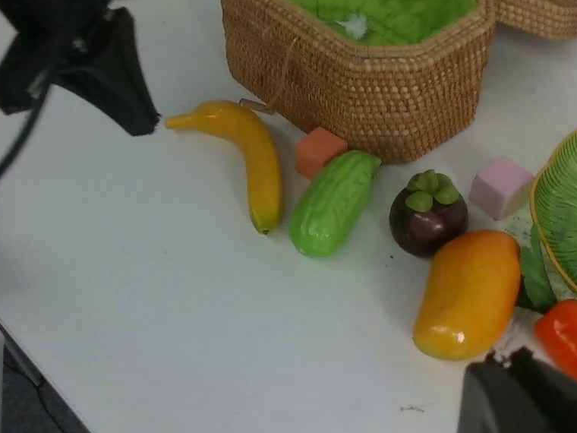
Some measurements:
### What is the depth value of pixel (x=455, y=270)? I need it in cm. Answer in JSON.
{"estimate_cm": 52.7}

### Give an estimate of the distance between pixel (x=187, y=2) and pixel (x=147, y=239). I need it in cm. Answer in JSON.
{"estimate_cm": 38.2}

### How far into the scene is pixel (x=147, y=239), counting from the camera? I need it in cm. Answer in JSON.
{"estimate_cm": 62.7}

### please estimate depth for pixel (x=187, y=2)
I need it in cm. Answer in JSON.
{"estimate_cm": 87.6}

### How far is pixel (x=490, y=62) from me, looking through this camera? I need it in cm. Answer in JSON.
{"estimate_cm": 76.7}

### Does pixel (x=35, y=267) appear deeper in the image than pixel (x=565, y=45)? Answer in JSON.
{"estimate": false}

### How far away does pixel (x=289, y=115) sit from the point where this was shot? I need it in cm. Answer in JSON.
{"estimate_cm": 70.5}

